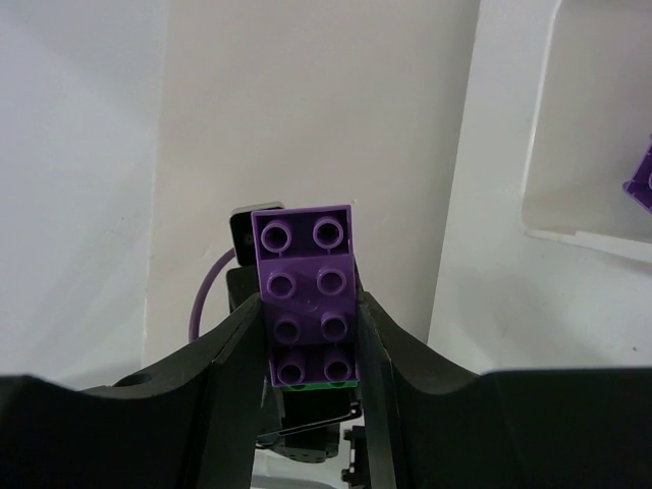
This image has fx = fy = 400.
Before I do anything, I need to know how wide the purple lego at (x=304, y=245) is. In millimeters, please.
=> Somewhere near 30 millimeters.
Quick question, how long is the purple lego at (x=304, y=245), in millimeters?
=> 59 millimeters, roughly.
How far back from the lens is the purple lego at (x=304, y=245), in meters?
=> I'd estimate 0.131 meters.
